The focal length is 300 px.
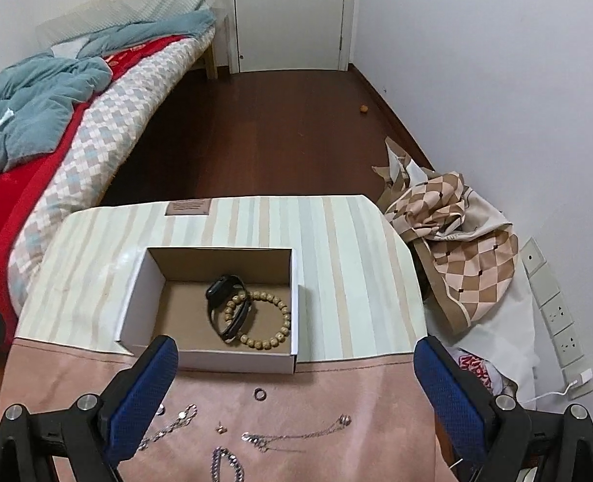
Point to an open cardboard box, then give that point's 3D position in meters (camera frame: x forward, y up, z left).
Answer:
[142,309], at (0.298, -0.075, 0.173)

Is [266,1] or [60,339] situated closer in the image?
[60,339]

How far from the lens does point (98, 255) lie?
391 millimetres

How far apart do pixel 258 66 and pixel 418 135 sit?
4.754 ft

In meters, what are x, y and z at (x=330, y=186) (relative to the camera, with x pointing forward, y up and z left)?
(1.175, 0.217, -0.137)

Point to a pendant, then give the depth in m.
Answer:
(297, 435), 0.256 m

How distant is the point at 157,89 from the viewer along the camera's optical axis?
889mm

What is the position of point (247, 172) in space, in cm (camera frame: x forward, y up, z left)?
(121.8, 28.5, 20.4)

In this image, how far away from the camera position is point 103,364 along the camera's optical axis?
28.8 cm

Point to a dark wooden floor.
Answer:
[273, 129]

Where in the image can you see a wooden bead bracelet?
(273, 333)

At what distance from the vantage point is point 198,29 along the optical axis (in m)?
1.316

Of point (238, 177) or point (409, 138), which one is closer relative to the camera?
point (238, 177)

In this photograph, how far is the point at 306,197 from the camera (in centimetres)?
46.9

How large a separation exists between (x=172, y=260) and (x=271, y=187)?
86.0 centimetres

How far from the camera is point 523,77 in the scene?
539mm

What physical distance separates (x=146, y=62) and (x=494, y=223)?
1354 millimetres

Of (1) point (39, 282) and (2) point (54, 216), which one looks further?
(2) point (54, 216)

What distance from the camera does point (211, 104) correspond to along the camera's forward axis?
166.4 centimetres

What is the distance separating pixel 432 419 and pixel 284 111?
1635mm

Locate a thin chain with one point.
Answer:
(173, 425)

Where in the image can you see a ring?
[260, 394]

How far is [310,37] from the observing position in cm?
186.6
